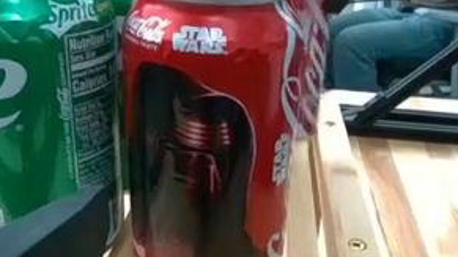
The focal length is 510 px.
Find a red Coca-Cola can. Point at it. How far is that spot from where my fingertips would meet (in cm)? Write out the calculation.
Where the fingertips would meet: pixel (299, 210), depth: about 11.0 cm
Red Coca-Cola can: pixel (210, 133), depth: about 16.3 cm
Forward = object depth - fingertip depth = 16.3 - 11.0 = 5.3 cm
Right of the fingertips: about -2.3 cm
Down from the fingertips: about -1.5 cm
Total distance = sqrt(forward^2 + right^2 + down^2) = sqrt(5.3^2 + (-2.3)^2 + (-1.5)^2) = 6.0 cm
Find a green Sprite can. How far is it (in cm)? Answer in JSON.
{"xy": [29, 85], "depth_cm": 16.7}
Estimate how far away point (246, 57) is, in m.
0.155
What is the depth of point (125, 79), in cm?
17.1
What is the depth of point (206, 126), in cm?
16.2
